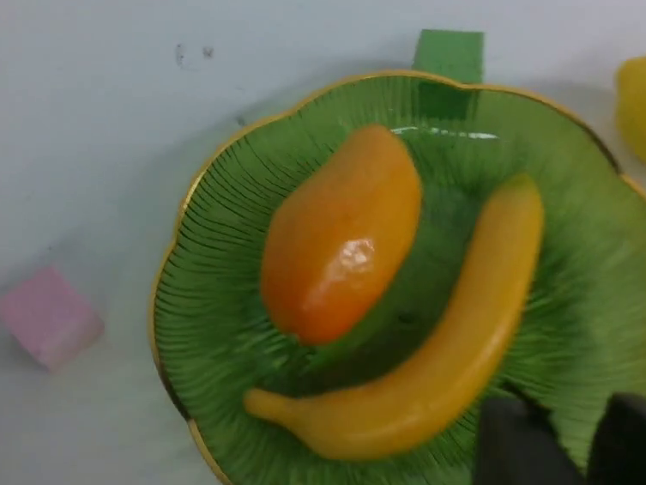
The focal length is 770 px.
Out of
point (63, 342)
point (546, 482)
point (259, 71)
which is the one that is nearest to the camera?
point (546, 482)

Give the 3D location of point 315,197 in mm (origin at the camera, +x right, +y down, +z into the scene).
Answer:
(-4, -21, 361)

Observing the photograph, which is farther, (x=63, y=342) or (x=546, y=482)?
(x=63, y=342)

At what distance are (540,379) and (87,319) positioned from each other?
0.225 meters

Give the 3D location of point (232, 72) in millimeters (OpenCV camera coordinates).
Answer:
(-56, -106, 481)

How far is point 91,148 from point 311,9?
0.168 metres

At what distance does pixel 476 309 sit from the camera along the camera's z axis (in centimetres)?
37.4

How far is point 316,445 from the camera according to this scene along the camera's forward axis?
347 millimetres

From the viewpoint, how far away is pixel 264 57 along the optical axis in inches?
19.17

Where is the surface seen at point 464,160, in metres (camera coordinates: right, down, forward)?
(0.077, -0.045, 0.431)

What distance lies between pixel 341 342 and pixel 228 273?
0.067 meters

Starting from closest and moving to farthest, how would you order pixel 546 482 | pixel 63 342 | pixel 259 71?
pixel 546 482
pixel 63 342
pixel 259 71

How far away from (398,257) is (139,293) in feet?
0.470

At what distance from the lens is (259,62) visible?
1.591 feet

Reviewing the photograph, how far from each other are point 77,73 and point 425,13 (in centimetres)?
22.2

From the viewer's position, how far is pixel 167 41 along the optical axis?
487mm

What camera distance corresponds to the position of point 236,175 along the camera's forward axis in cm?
39.8

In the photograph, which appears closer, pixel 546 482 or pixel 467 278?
pixel 546 482

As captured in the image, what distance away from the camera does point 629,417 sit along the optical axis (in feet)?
0.363

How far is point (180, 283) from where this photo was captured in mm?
381

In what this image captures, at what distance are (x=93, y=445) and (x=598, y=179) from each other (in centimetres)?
28.7

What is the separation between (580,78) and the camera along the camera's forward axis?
48.2 centimetres
